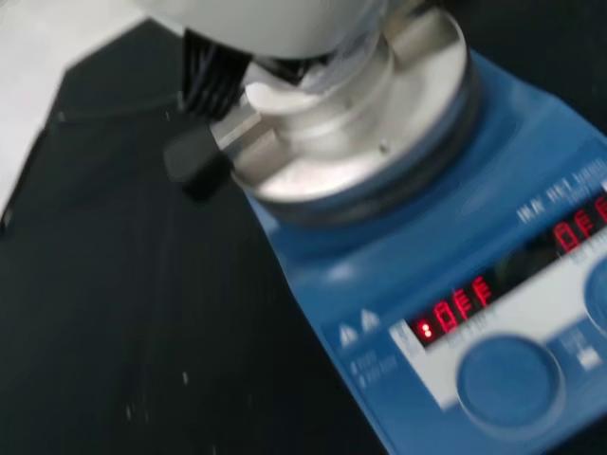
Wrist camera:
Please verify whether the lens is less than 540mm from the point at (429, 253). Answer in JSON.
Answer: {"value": true}
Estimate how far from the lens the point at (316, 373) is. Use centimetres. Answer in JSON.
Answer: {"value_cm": 32.0}
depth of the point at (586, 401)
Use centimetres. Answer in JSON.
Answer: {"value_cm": 24.2}
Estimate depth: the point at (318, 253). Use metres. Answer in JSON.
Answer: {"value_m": 0.340}
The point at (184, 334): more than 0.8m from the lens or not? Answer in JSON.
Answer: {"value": false}
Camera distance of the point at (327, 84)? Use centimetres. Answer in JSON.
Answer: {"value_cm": 28.8}
